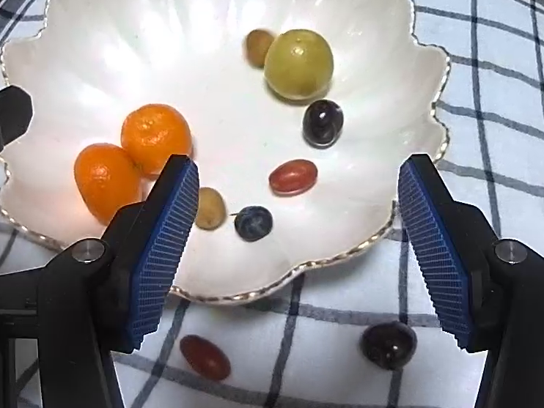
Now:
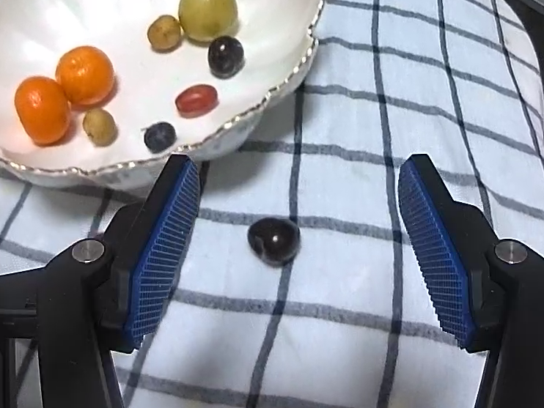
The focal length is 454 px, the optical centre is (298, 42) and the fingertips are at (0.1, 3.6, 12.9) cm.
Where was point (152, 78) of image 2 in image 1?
[236, 140]
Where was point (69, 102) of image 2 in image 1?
[141, 176]
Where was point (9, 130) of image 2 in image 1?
[64, 200]
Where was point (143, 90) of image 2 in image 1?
[227, 157]
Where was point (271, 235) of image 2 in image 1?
[391, 345]
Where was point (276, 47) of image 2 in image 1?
[383, 116]
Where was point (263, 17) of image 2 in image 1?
[363, 75]
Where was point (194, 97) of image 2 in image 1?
[291, 175]
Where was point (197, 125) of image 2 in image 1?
[295, 209]
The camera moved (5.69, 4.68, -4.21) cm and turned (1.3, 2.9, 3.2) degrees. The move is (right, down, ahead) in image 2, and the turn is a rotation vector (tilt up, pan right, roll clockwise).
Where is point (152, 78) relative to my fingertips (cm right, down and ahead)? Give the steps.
Match in image 1: (236, 140)
Lens distortion: small
Corrected for the turn = (236, 140) rotated by (-1.3, -2.9, -3.2) degrees = (218, 156)
Parallax in y = 156 - 78 = 78 px
Pixels from centre = 156 - 42 = 114 px
Depth = (focal length * move down - pixels from centre * move ahead) / parallax = (454 * 4.68 - 114 * (-4.21)) / 78 = (2124.72 - (-479.94)) / 78 = 2604.66 / 78 = 33.4 cm
Right of the camera: about -11.2 cm
Down from the camera: about 2.7 cm
Offset = (right, down, depth) - fingertips = (-11.2, 2.7, 33.4) - (0.1, 3.6, 12.9) = (-11.3, -0.9, 20.5) cm
Is that point where the fingertips would close? no
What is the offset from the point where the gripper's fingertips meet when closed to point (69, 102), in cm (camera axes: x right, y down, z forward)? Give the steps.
Match in image 1: (141, 176)
Lens distortion: large, but it has little effect on this depth
Corrected for the turn = (141, 176) rotated by (-1.3, -2.9, -3.2) degrees = (122, 199)
Parallax in y = 199 - 102 = 97 px
Pixels from centre = 199 - 42 = 157 px
Depth = (focal length * move down - pixels from centre * move ahead) / parallax = (454 * 4.68 - 157 * (-4.21)) / 97 = (2124.72 - (-660.97)) / 97 = 2785.69 / 97 = 28.7 cm
Right of the camera: about -16.1 cm
Down from the camera: about 4.3 cm
Offset = (right, down, depth) - fingertips = (-16.1, 4.3, 28.7) - (0.1, 3.6, 12.9) = (-16.2, 0.7, 15.8) cm
Is that point where the fingertips would close? no
